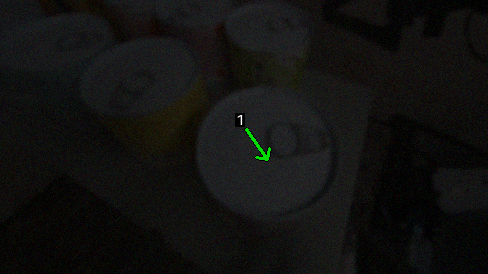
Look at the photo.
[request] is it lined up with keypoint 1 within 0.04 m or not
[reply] yes
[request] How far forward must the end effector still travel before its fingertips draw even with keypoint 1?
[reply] About 0.022 m.
